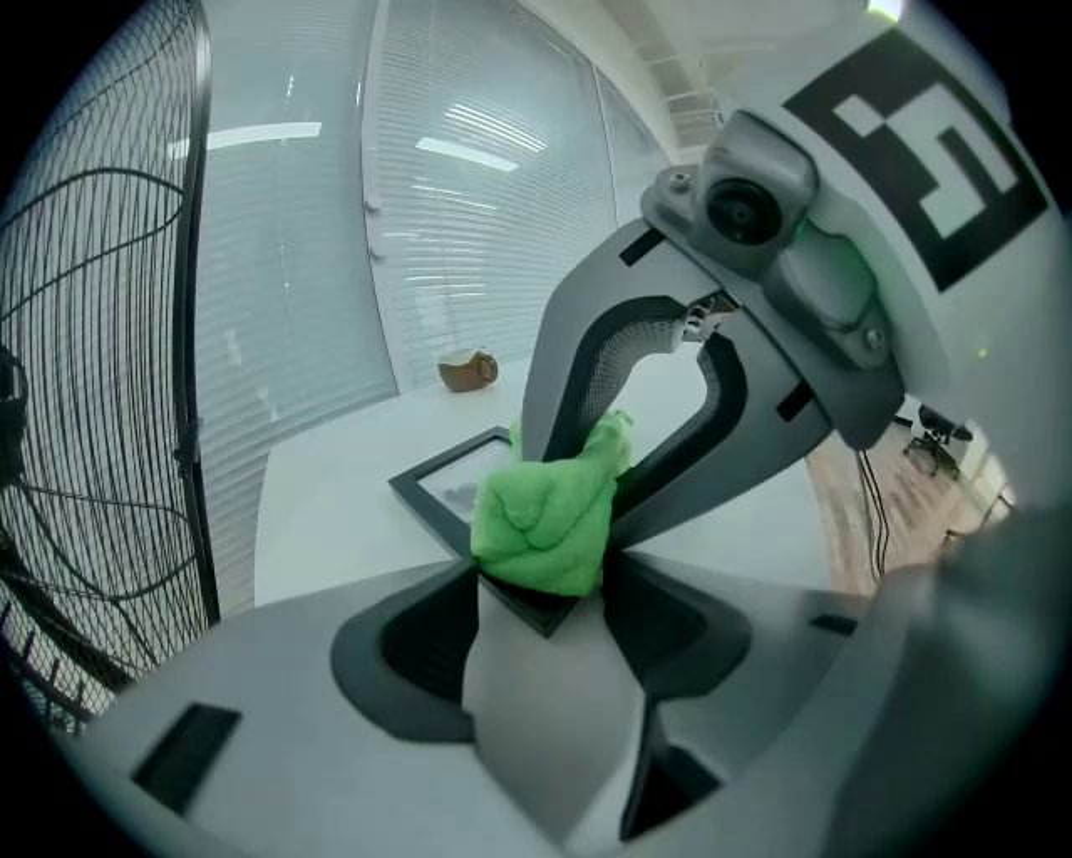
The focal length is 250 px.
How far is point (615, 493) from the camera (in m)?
0.11
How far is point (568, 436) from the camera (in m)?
0.11
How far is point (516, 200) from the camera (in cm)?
55.3
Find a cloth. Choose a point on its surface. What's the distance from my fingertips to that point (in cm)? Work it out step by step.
Where the fingertips would meet: pixel (554, 544), depth ≈ 11.0 cm
Cloth: pixel (545, 522), depth ≈ 9.7 cm
Forward = object depth − fingertip depth = 9.7 − 11.0 = -1.3 cm
Right of the fingertips ≈ -0.5 cm
Down from the fingertips ≈ -1.6 cm
Straight-line distance = √(forward² + right² + down²) = √((-1.3)² + (-0.5)² + (-1.6)²) = 2.1 cm
